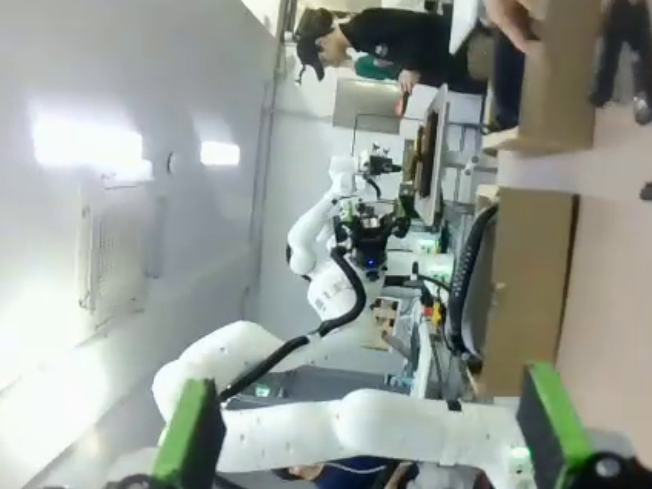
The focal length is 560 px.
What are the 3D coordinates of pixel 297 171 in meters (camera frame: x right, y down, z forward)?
(-0.306, -0.780, 5.879)

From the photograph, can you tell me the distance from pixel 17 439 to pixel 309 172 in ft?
13.692

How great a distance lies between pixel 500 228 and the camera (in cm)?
58.2

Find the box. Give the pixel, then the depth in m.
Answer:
[557, 57], 0.528 m

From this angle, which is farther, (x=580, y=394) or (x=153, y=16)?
(x=153, y=16)

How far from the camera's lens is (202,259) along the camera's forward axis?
4.531 meters

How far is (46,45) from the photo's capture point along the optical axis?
89.15 inches

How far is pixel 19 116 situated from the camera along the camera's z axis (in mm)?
2164

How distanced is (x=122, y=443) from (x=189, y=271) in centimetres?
146.8

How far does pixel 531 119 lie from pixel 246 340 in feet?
2.357

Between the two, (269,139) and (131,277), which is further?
(269,139)

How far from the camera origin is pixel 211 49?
4.175m

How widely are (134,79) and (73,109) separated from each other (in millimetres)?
662

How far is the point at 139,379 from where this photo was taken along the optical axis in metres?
3.556

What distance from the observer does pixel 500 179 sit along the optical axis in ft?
3.298

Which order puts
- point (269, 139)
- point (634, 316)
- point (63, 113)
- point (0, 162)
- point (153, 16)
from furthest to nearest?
1. point (269, 139)
2. point (153, 16)
3. point (63, 113)
4. point (0, 162)
5. point (634, 316)

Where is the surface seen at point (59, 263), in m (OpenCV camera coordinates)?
(-1.362, 0.102, 2.603)

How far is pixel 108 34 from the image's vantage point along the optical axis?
2754 millimetres
